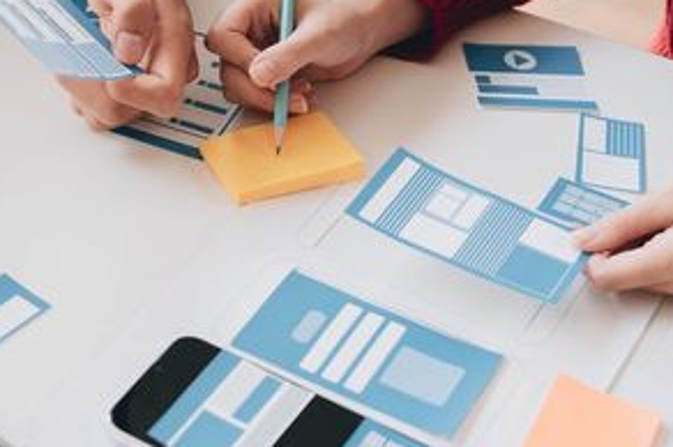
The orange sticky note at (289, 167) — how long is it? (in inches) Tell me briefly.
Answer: Tip to tip, the orange sticky note at (289, 167) measures about 3.1 inches.
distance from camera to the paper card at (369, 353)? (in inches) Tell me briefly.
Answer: The paper card at (369, 353) sits 40.0 inches from the camera.
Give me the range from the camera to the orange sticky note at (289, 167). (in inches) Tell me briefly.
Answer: The orange sticky note at (289, 167) is at a depth of 44.0 inches.
